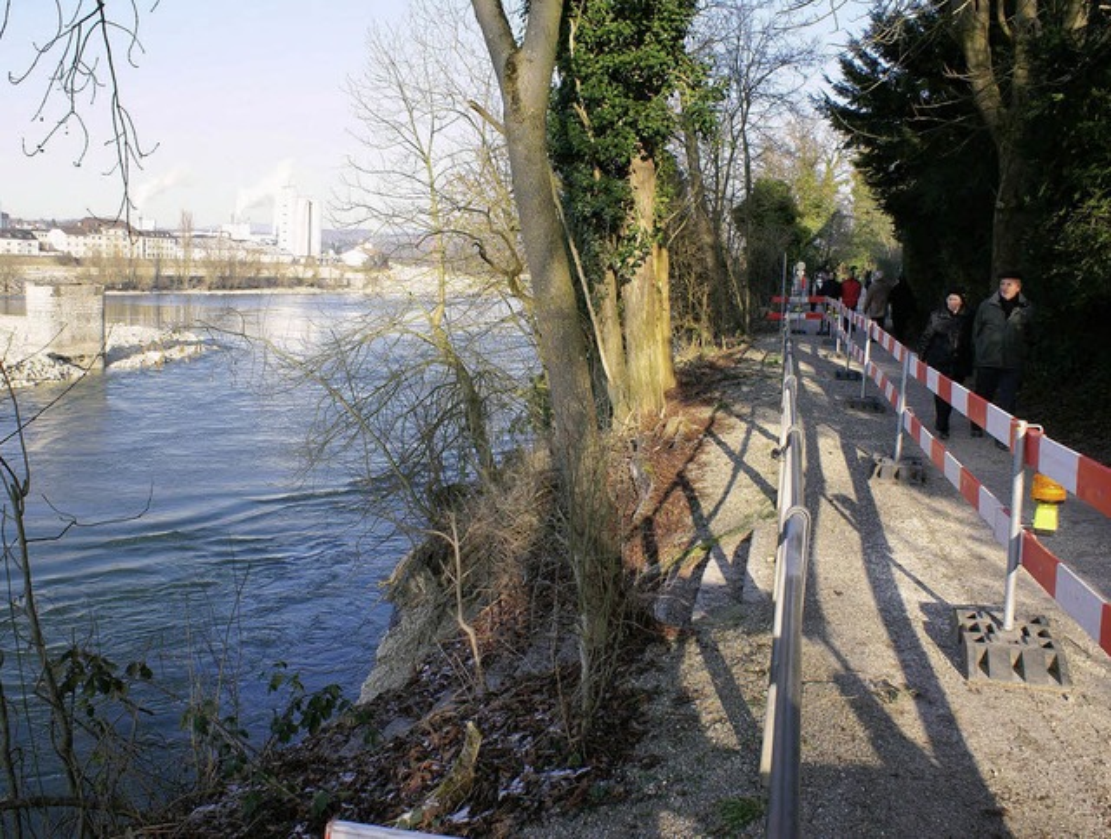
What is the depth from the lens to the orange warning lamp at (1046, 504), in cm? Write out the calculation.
Edge pixels: (1049, 477), (1041, 535)
Physical size across the view ≈ 32.0 cm
Size in the image = √((1049 − 1041)² + (535 − 477)²) = 59 px
Focal length ≈ 1050 px
Depth = focal length × physical size / size in the image = 1050 × 32.0 / 59 = 569.5 cm
